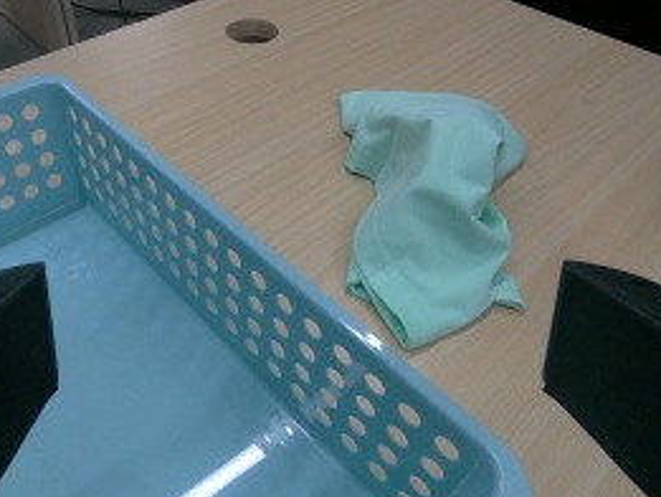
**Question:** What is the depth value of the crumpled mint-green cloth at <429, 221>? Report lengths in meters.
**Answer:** 0.301m

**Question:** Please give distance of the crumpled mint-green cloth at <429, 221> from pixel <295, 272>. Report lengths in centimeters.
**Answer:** 11.8cm

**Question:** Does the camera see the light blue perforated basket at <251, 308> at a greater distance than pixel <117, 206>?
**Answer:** No

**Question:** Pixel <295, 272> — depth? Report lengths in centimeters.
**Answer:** 20.5cm

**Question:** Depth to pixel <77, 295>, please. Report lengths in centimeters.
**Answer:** 28.1cm

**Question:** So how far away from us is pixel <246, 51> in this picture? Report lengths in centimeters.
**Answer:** 47.7cm

